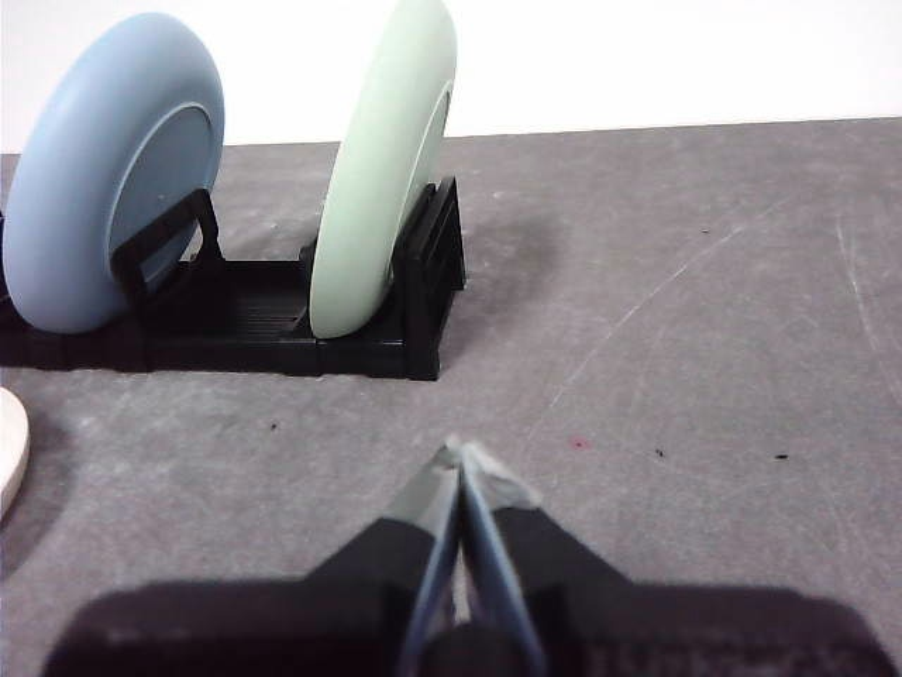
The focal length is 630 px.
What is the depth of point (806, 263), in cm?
43.4
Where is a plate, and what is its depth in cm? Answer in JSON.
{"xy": [127, 137], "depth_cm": 32.0}
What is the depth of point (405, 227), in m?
0.338
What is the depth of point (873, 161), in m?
0.578
